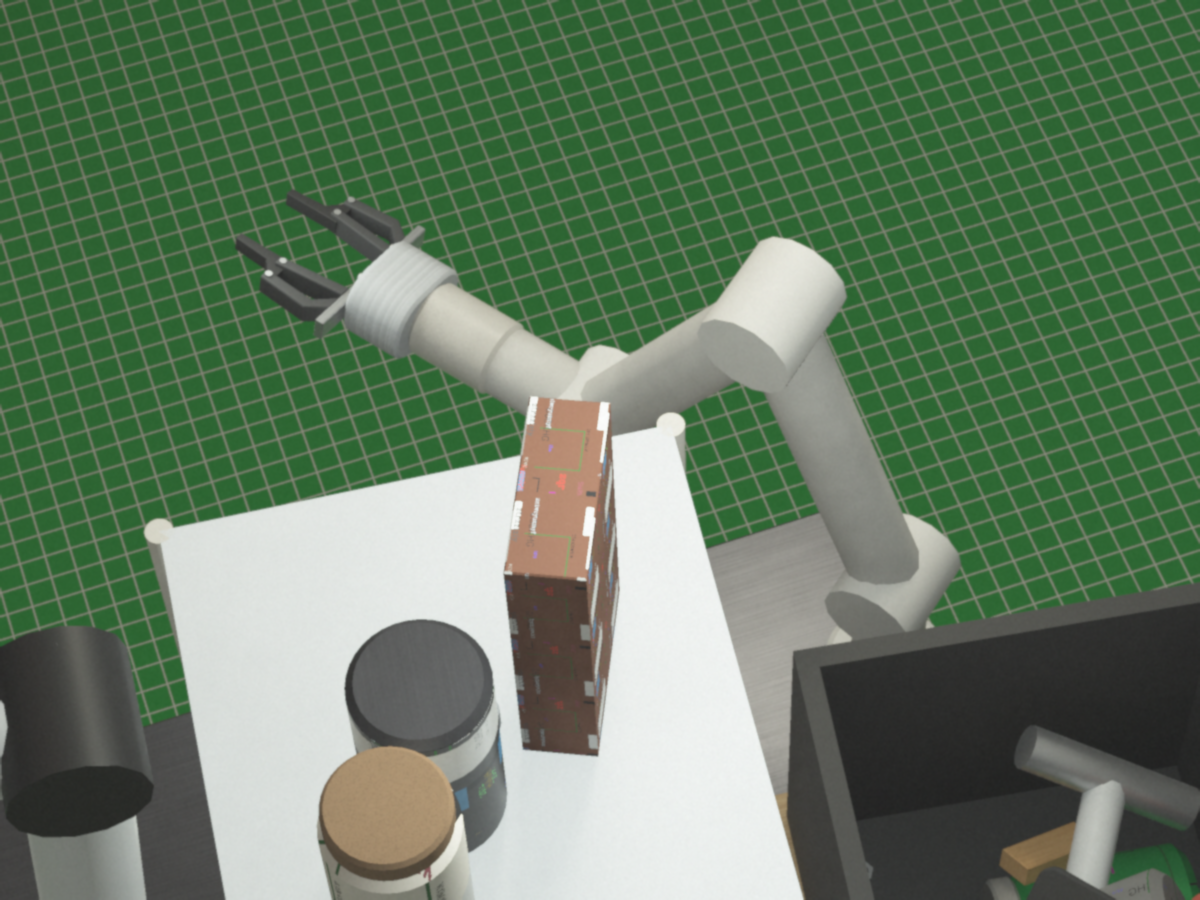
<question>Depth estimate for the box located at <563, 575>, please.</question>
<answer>Looks like 1.5 m.</answer>
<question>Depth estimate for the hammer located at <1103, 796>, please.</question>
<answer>Looks like 2.0 m.</answer>
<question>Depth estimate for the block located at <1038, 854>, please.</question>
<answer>Looks like 2.0 m.</answer>
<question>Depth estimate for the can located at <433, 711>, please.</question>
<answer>Looks like 1.5 m.</answer>
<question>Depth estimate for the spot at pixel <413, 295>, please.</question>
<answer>Looks like 2.1 m.</answer>
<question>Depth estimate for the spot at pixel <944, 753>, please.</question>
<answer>Looks like 2.1 m.</answer>
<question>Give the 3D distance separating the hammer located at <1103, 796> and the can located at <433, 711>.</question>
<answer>Estimated: 0.6 m.</answer>
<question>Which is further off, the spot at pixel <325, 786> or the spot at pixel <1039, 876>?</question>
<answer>The spot at pixel <1039, 876>, by depth.</answer>
